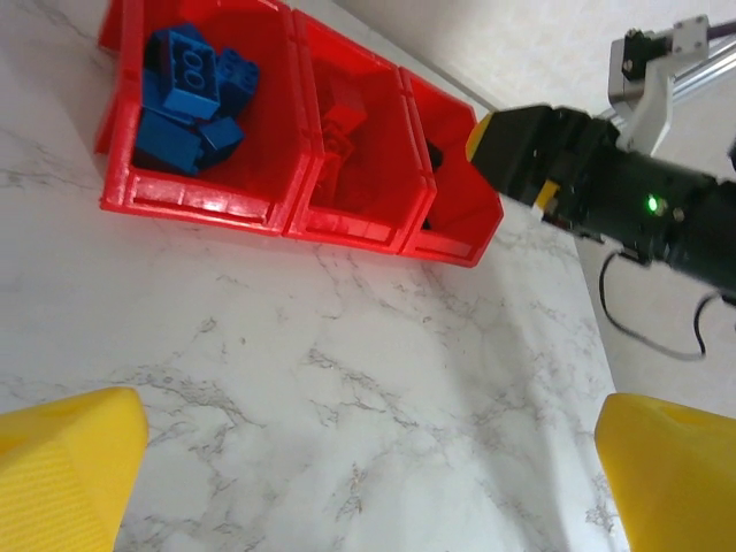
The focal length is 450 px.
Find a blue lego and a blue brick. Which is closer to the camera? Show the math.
Blue lego: pixel (238, 74), depth ≈ 34.4 cm
Blue brick: pixel (190, 92), depth ≈ 29.5 cm
Comparison: 29.5 < 34.4
Closer: blue brick
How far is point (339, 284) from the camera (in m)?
0.40
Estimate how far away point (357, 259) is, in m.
0.42
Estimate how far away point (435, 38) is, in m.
0.64
